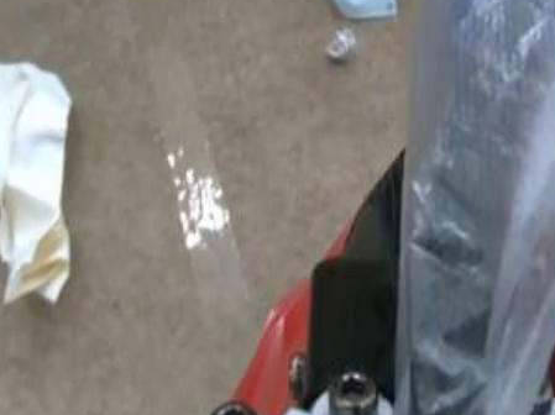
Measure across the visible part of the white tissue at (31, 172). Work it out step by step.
Physical span ≈ 20.5 cm
Edge pixels: (8, 64), (57, 294)
Apparent span = √((57 - 8)² + (294 - 64)²) = 235 px
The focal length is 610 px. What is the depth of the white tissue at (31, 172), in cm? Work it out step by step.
Depth = focal length · physical span / apparent span = 610 · 20.5 / 235 = 53.2 cm
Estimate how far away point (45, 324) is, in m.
0.498
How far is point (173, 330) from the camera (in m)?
0.507
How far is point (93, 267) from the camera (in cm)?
52.6
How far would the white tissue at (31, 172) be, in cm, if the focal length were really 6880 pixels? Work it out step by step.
Depth = focal length · physical span / apparent span = 6880 · 20.5 / 235 = 600.2 cm
